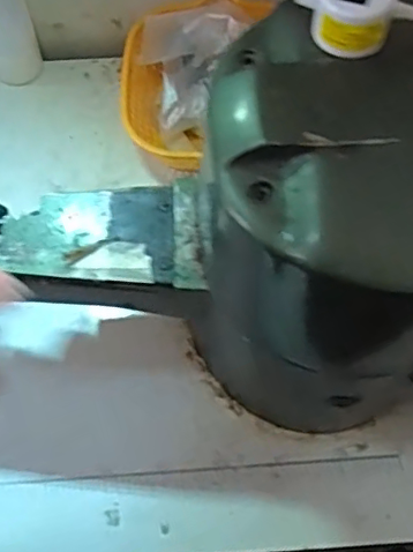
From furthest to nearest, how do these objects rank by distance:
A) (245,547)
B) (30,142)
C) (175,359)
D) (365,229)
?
1. (30,142)
2. (175,359)
3. (245,547)
4. (365,229)

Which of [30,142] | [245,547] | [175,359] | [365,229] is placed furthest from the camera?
[30,142]

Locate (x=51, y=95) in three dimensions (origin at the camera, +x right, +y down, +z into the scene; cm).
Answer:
(-18.3, -21.3, 73.0)

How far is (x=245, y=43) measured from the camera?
366 millimetres

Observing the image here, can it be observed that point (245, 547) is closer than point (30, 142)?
Yes

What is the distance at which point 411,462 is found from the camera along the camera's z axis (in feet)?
1.925

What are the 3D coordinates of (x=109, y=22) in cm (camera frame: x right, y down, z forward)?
(-11.7, -30.4, 72.9)

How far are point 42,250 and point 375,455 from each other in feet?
1.113

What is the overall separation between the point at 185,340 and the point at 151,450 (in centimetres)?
9.9

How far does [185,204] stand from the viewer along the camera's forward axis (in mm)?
466

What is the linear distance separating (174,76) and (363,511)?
1.485 ft

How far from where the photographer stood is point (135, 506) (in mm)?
576

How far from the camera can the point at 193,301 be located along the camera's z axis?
468 millimetres

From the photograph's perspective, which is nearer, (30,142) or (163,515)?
(163,515)

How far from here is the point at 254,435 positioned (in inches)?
23.44

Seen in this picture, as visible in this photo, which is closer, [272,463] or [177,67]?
[272,463]

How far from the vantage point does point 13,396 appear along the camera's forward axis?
60.9 centimetres

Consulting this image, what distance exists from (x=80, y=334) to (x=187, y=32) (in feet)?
1.083

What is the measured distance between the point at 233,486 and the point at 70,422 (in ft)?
0.499

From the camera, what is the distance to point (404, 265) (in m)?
0.306

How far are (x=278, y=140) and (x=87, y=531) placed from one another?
395 millimetres

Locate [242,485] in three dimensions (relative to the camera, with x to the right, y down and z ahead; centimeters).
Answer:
(3.1, 17.1, 58.2)

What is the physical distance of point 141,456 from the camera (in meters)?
0.592
